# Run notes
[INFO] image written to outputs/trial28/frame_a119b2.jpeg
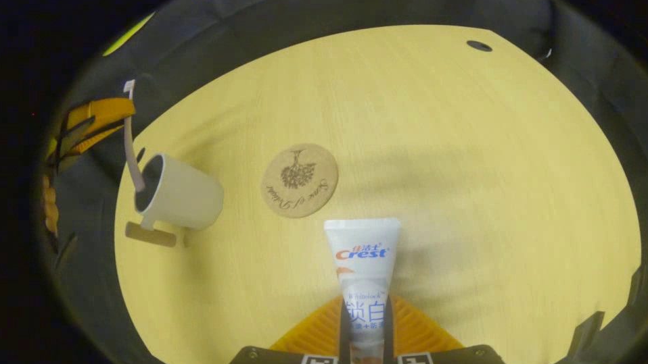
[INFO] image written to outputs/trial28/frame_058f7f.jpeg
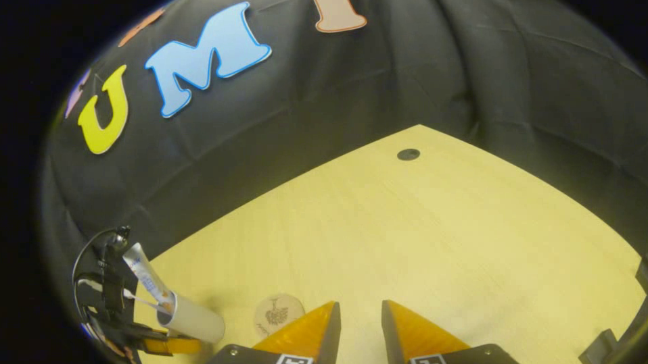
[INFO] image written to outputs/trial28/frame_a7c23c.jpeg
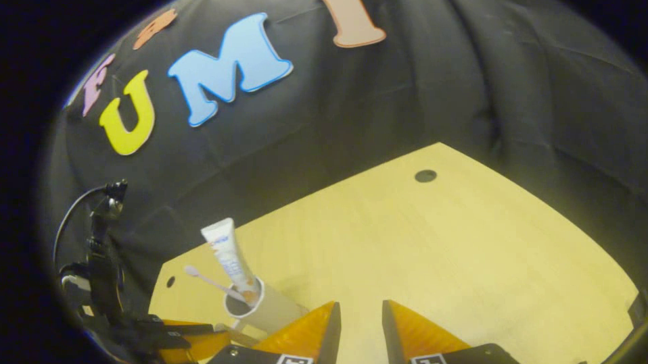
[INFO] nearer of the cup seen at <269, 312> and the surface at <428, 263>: the cup seen at <269, 312>
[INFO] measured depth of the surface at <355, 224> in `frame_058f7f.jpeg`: 13.6 inches
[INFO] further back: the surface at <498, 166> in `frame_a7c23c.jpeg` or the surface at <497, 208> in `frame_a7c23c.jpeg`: the surface at <498, 166> in `frame_a7c23c.jpeg`
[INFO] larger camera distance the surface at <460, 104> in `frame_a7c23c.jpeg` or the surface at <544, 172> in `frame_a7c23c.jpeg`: the surface at <460, 104> in `frame_a7c23c.jpeg`
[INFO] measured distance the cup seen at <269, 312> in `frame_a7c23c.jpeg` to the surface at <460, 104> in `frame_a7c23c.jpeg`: 28.9 inches
